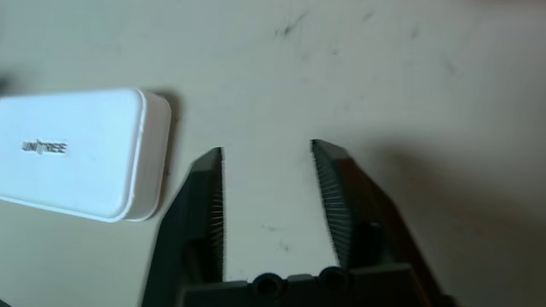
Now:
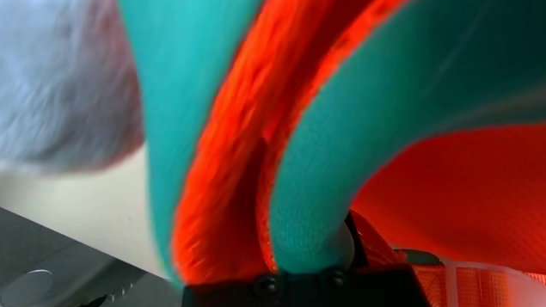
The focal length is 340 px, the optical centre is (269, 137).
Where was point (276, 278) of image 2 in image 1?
moved
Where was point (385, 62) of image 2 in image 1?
out of view
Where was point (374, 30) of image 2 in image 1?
out of view
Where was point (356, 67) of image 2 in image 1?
out of view
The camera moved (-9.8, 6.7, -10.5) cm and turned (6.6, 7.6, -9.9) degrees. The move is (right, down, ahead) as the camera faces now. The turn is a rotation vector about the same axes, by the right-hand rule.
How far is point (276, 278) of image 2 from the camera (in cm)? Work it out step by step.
Match in image 1: it moved, so can't triangulate
Depth ≈ 7.6 cm
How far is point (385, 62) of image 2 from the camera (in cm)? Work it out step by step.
Match in image 1: out of view, so can't triangulate
Depth ≈ 5.8 cm
